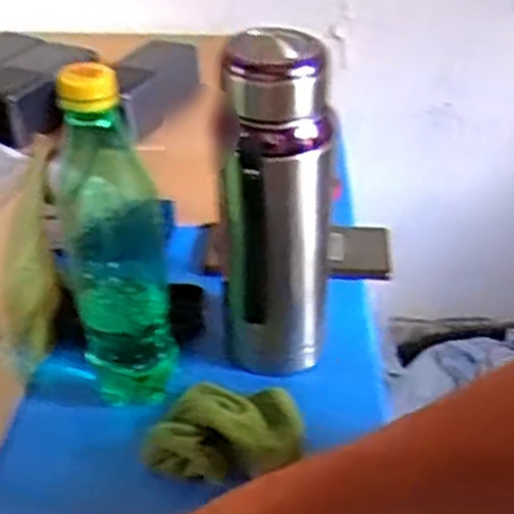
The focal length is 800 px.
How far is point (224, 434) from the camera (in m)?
0.522
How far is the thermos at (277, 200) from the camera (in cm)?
52.7
